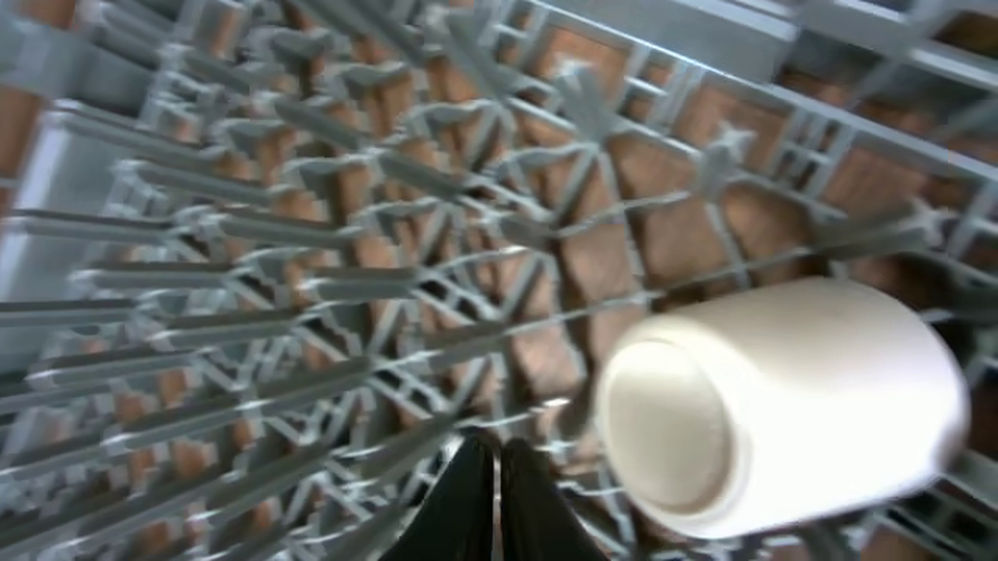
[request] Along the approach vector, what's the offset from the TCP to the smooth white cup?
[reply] 33 millimetres.
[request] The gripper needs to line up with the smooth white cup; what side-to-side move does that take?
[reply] Right: 73 millimetres.
